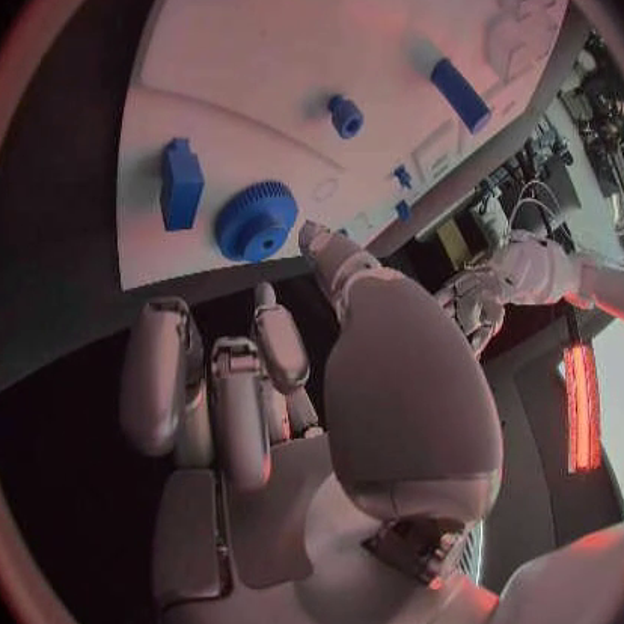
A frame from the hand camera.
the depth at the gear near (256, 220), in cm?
12.4 cm

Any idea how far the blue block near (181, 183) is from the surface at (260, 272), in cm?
18.4 cm

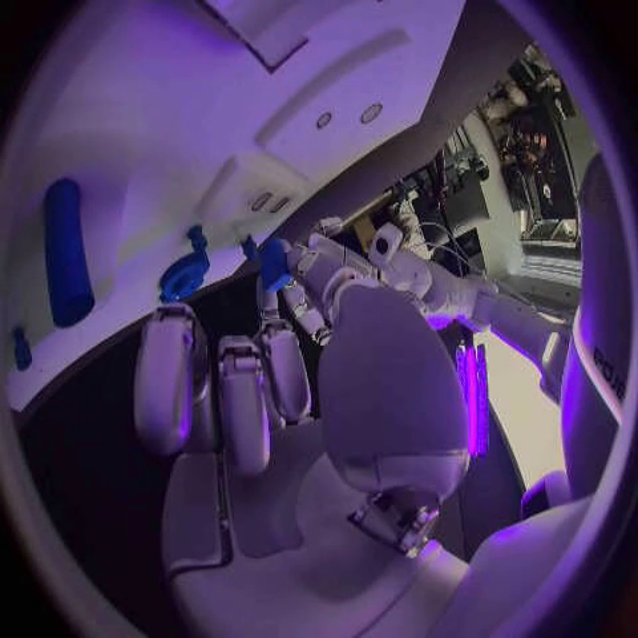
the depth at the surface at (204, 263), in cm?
17.8 cm

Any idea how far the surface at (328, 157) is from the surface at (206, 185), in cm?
12.0 cm

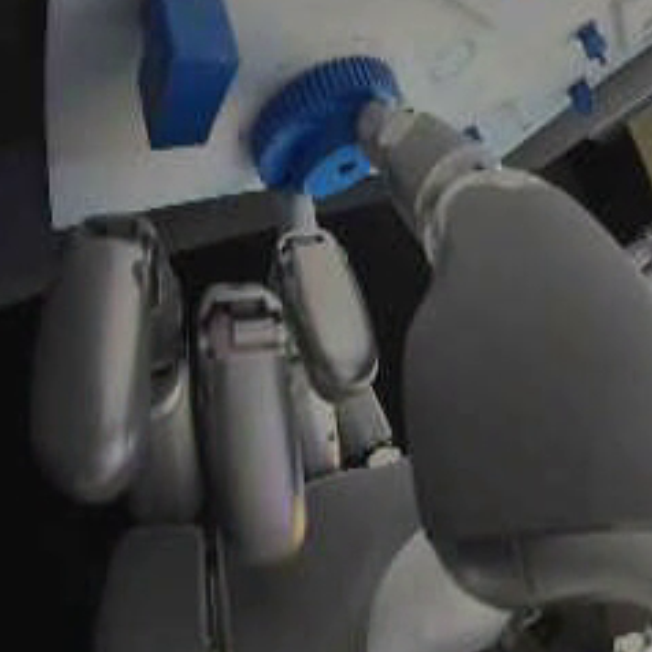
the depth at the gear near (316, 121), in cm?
11.6 cm

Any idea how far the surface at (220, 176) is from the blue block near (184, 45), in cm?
9.6 cm

